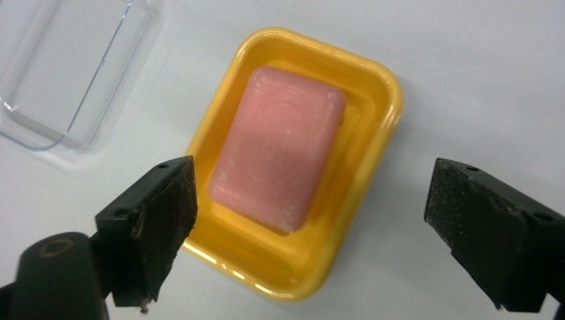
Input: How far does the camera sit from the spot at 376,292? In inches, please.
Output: Around 6.5 inches
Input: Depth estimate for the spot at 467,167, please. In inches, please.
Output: Around 3.4 inches
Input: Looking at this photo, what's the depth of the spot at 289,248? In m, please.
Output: Around 0.164 metres
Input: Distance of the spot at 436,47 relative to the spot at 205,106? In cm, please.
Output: Around 15.2 centimetres
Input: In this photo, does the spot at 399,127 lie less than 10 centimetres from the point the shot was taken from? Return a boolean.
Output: False
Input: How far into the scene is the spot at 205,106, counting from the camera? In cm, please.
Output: Around 19.6 centimetres
